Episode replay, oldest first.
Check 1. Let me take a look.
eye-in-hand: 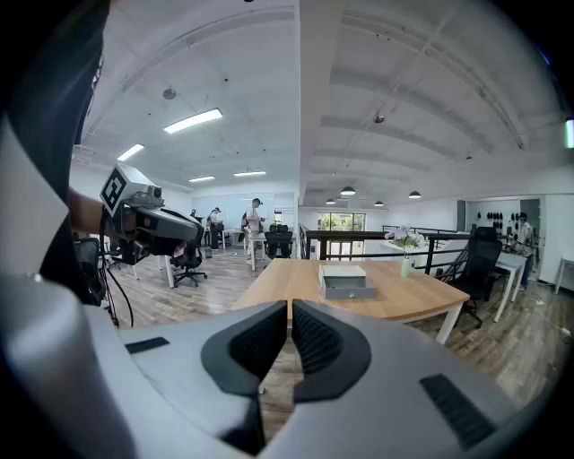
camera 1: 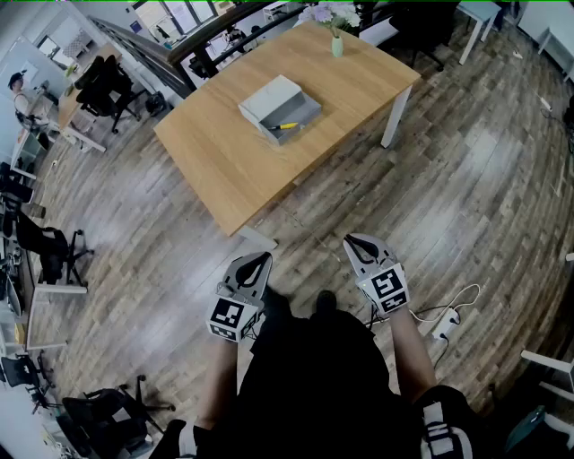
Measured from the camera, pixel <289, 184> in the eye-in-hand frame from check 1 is 18.0 feet away.
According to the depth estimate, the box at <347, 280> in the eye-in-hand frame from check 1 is 2.2 feet from the camera.
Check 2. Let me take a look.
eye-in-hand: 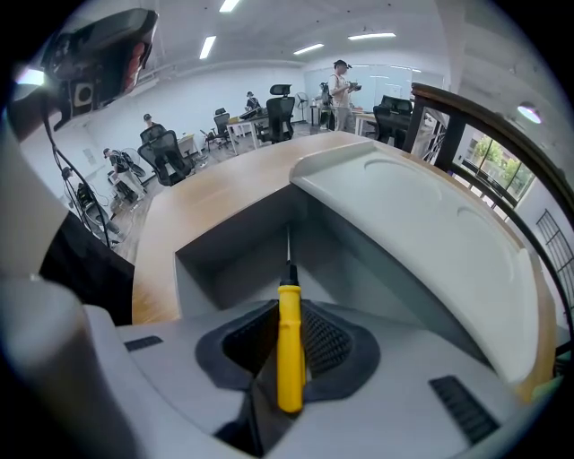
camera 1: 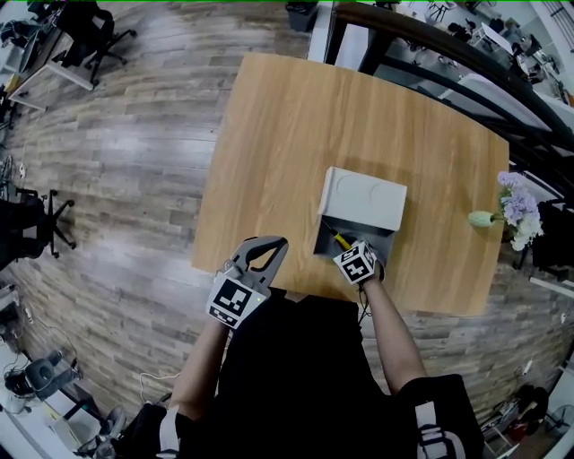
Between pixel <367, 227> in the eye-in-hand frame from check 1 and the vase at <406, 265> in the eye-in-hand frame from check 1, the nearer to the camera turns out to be the vase at <406, 265> in the eye-in-hand frame from check 1.
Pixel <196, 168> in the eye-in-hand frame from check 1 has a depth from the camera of 16.1 feet.
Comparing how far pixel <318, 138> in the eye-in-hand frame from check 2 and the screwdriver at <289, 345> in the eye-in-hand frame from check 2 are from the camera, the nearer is the screwdriver at <289, 345> in the eye-in-hand frame from check 2.
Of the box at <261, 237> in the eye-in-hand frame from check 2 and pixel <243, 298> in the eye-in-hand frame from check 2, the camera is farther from the box at <261, 237> in the eye-in-hand frame from check 2.
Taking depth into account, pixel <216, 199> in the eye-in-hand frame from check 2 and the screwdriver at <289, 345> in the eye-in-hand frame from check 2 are 0.8 feet apart.
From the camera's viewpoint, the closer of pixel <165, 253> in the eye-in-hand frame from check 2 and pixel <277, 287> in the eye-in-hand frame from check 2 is pixel <277, 287> in the eye-in-hand frame from check 2.
